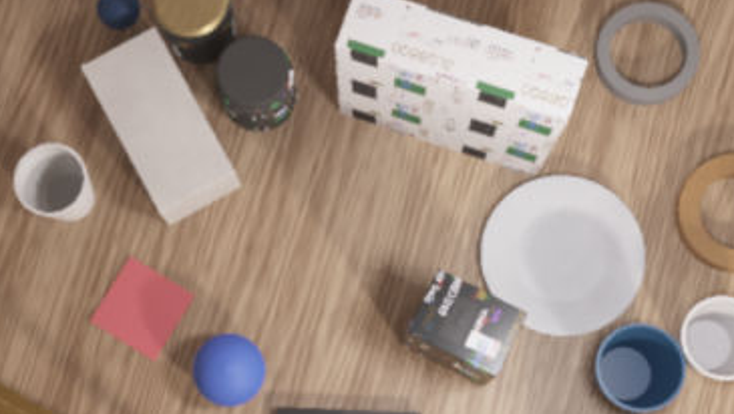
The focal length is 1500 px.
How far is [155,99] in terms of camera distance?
1460mm

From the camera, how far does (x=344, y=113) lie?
1533 mm

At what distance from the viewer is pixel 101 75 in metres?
1.464

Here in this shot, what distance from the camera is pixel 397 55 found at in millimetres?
1288

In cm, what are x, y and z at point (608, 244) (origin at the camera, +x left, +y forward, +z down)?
(-23.8, 151.0, 3.7)

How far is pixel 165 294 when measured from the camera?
1.503m

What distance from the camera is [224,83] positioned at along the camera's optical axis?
1.437m

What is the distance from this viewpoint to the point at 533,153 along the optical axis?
1.433 meters

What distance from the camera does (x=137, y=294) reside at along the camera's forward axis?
150.2cm

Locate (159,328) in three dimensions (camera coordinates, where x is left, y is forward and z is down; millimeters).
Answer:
(208, 1497, 122)
